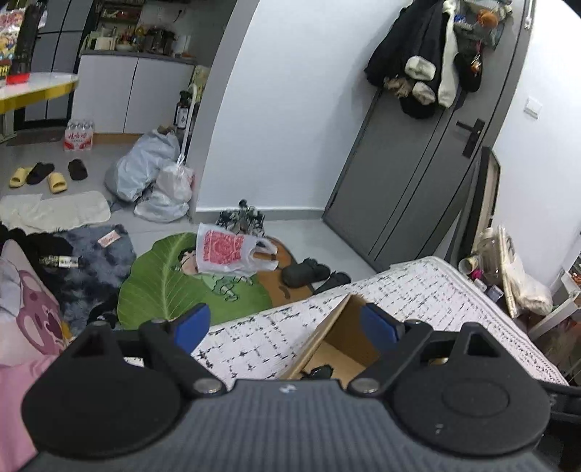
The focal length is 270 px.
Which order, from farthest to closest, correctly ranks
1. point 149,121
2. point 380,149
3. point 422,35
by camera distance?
1. point 149,121
2. point 380,149
3. point 422,35

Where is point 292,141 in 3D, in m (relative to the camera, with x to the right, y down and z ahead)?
(0.024, -0.527, 1.347)

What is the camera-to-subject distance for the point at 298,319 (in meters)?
0.380

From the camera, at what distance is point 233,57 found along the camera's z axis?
925 mm

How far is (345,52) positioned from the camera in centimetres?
112.6

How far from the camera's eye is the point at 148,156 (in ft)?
3.828

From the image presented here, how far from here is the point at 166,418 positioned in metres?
0.045

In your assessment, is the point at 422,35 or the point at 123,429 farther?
the point at 422,35

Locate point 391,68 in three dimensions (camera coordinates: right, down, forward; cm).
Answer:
(53.2, -88.4, 109.8)

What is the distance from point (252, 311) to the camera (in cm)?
97.7

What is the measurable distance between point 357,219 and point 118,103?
2.009m

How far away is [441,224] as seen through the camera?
1.225 meters

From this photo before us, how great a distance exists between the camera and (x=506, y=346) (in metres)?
0.491

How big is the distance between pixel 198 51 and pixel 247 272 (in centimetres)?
200.6

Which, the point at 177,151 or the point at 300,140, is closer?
the point at 177,151

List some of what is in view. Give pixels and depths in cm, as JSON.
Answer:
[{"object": "grey door", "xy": [417, 174], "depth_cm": 131.1}, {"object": "dark fuzzy rug", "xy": [98, 254], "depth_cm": 88.1}, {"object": "pink-printed plastic bag", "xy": [225, 254], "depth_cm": 109.3}, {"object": "green leaf mat", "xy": [159, 280], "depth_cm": 91.9}]

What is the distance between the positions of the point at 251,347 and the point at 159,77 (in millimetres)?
2214

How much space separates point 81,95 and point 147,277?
5.619 ft
